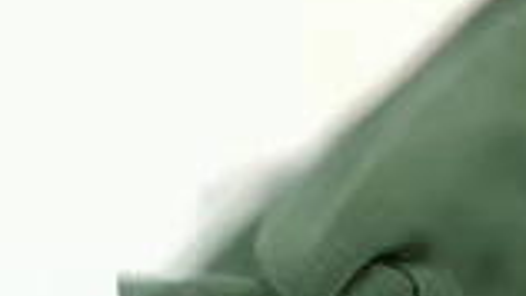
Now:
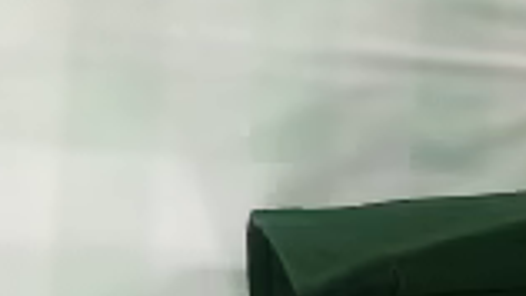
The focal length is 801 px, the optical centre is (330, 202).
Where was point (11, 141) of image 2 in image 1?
out of view
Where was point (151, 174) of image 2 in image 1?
out of view
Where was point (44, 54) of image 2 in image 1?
out of view
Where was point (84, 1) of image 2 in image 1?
out of view
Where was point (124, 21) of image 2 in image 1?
out of view
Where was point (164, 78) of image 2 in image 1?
out of view
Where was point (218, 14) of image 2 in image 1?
out of view
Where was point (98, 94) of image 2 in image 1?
out of view
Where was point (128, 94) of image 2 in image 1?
out of view
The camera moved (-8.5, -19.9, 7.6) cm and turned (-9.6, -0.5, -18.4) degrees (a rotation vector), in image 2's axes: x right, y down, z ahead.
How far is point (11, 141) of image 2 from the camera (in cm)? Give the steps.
Match in image 1: out of view, so can't triangulate
Depth ≈ 32.5 cm
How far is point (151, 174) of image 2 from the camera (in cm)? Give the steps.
Match in image 1: out of view, so can't triangulate
Depth ≈ 33.9 cm
